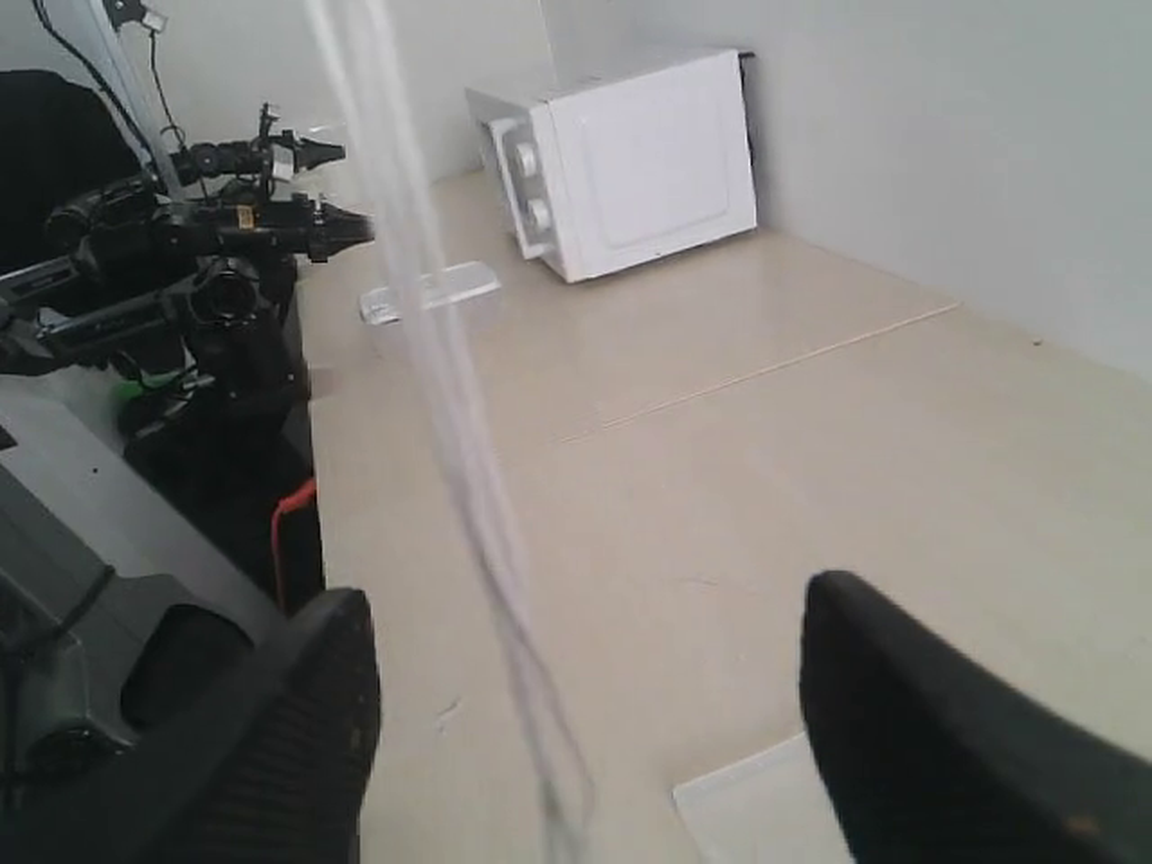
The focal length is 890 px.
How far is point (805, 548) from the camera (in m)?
0.661
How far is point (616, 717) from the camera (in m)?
0.556
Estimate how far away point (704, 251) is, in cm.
124.5
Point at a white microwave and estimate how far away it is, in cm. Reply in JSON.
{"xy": [618, 166], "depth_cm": 115.8}
